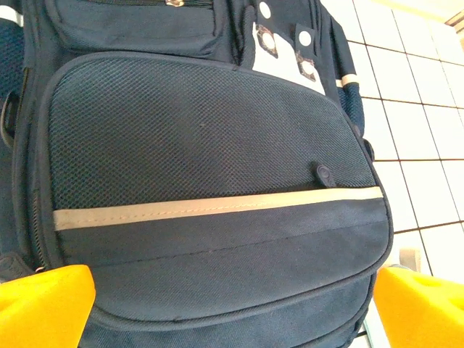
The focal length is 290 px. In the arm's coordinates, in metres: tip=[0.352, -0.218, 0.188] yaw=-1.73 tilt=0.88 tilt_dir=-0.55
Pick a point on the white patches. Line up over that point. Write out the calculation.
White patches: at (283, 61)
Where the gripper would land: (188, 278)
Gap right in the picture: about 0.085 m
Gap up in the picture: about 0.181 m
Picture right, in the arm's axes = (cos(yaw), sin(yaw)) = (cos(-1.73), sin(-1.73)) = (-0.159, -0.987)
Picture up, in the arm's axes = (-sin(yaw), cos(yaw)) = (0.987, -0.159)
Move = gap right * picture right + gap up * picture up = 0.085 * (-0.159, -0.987) + 0.181 * (0.987, -0.159) = (0.165, -0.113) m
Goal = tip + move = (0.352, -0.218) + (0.165, -0.113) = (0.517, -0.331) m
Length of the move = sqrt(0.165^2 + (-0.113)^2) = 0.200 m
Lined up before the move (within 0.02 m)? 0.200 >= 0.02, so no
